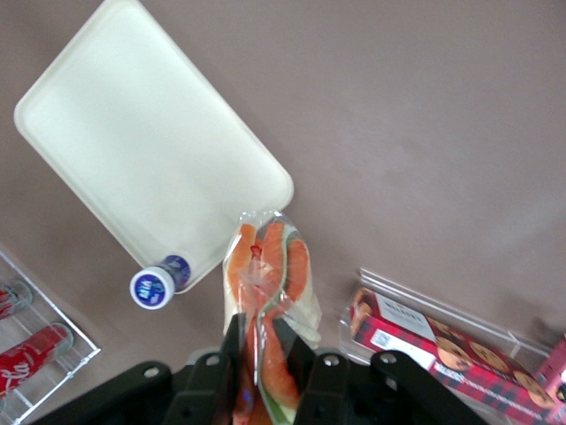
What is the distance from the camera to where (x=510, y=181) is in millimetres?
460

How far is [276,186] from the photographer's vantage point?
19.37 inches

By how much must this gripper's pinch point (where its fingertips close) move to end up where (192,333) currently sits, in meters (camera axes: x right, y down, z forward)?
(-0.143, 0.141, 0.393)

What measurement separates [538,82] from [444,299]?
31.6 cm

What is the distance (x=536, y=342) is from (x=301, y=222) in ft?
1.252

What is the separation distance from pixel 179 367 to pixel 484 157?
1.847 feet

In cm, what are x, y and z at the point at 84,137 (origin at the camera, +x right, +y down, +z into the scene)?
(-30.9, -11.5, 51.5)

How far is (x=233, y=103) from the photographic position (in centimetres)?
48.3

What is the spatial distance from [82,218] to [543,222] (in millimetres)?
681

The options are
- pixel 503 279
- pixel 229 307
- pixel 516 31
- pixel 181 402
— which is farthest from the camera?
pixel 503 279

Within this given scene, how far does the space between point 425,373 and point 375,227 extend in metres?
0.404

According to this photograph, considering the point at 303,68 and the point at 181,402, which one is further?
the point at 303,68

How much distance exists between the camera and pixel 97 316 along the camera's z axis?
1.844 feet

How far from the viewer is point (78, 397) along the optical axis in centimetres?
9.2

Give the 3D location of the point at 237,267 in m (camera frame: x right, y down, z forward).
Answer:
(-0.022, 0.024, 0.152)

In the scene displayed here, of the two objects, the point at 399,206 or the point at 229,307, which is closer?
the point at 229,307

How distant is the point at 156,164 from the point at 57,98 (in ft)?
0.597

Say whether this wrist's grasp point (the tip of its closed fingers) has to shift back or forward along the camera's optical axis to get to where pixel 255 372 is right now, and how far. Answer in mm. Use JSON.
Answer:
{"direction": "back", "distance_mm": 35}

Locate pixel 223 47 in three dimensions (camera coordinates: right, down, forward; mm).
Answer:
(-89, -231, 473)

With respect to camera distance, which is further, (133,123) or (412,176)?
(133,123)

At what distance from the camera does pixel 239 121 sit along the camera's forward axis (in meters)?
0.485

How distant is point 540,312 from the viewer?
0.481 m

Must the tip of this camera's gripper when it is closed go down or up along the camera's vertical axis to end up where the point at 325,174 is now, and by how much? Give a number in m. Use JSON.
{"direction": "up", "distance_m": 0.108}

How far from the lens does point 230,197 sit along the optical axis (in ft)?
1.651

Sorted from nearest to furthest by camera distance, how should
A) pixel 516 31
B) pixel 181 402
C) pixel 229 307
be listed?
1. pixel 181 402
2. pixel 229 307
3. pixel 516 31

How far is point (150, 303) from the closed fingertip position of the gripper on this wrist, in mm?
350

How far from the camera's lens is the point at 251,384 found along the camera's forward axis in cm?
11.8
